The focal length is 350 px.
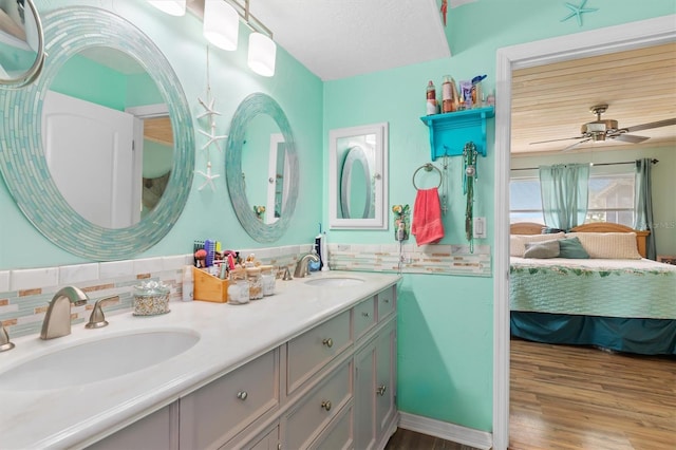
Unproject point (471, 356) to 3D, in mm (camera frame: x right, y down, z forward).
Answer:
(774, 762, 2004)

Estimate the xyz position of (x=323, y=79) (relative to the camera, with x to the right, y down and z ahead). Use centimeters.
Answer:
(-10, -101, 240)

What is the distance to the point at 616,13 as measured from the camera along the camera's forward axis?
1688 millimetres

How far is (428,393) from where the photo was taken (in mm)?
2104

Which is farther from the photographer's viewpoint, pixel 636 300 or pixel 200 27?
pixel 636 300

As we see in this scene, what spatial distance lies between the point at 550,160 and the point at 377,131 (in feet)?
15.5

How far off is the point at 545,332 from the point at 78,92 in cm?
422

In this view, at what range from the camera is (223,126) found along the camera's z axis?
159 cm

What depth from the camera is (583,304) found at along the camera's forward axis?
3479 mm

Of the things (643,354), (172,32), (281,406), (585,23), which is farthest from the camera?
(643,354)

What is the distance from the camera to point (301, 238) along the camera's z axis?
7.27 ft

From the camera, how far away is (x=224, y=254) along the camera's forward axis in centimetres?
150

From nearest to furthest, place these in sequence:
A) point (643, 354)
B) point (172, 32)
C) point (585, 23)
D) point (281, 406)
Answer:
point (281, 406)
point (172, 32)
point (585, 23)
point (643, 354)

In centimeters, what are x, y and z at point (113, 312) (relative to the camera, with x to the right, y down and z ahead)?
(-73, 28, 112)

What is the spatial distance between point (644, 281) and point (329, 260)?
313cm

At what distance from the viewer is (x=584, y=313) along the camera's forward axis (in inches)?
136

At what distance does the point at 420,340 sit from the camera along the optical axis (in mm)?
2131

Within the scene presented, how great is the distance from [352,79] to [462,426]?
226 cm

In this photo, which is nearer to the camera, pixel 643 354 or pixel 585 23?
pixel 585 23

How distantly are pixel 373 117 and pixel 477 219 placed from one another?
3.05 feet

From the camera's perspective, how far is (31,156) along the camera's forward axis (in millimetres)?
927

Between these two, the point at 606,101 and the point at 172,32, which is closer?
the point at 172,32

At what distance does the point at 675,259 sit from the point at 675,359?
2210 mm
